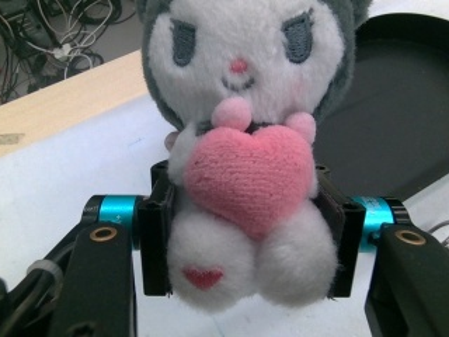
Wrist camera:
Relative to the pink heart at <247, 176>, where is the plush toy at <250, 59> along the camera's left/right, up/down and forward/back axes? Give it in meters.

right 0.001, up 0.023, forward 0.007

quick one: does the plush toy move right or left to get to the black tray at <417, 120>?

right

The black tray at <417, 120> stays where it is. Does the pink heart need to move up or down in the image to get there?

up

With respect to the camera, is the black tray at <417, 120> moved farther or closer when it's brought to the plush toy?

closer

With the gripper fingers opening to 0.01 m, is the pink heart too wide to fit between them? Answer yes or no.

yes

